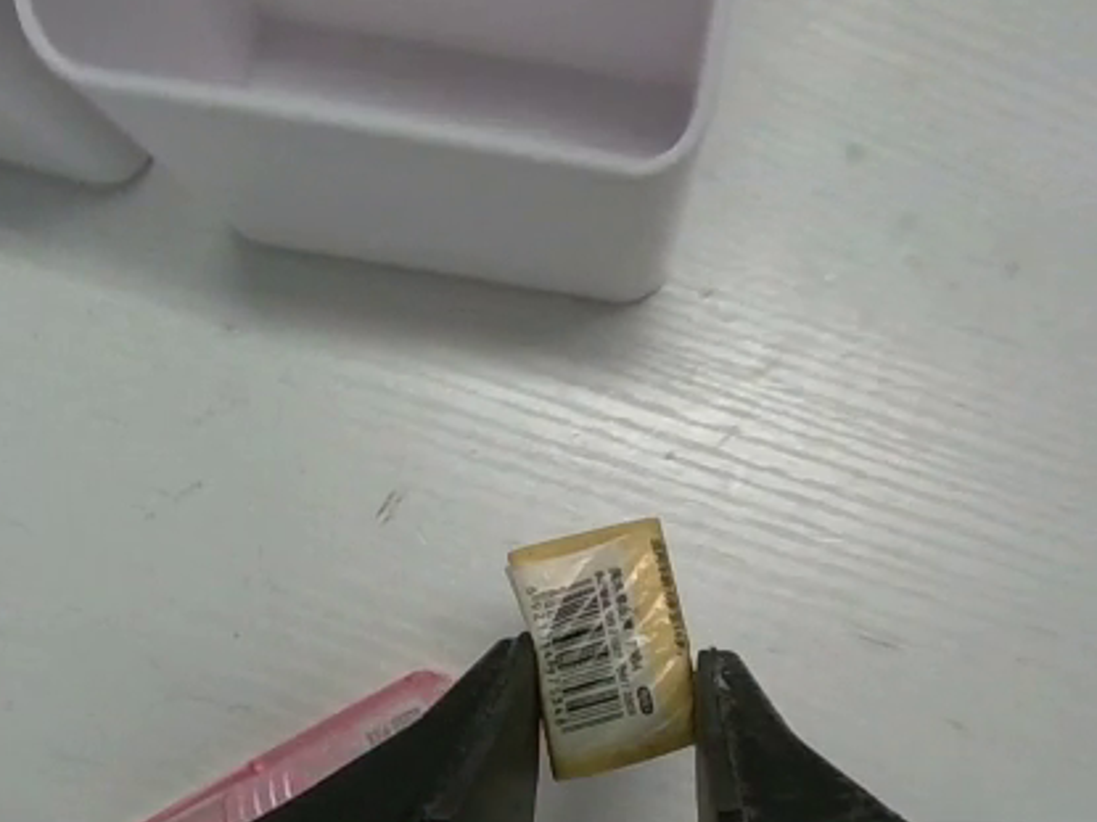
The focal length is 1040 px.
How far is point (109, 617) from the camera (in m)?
0.207
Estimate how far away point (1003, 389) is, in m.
0.218
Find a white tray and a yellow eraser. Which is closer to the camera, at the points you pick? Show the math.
White tray: at (469, 93), depth ≈ 21.3 cm
Yellow eraser: at (598, 590), depth ≈ 14.0 cm
Compare the depths: 14.0 < 21.3
Closer: yellow eraser
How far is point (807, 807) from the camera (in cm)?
8.7
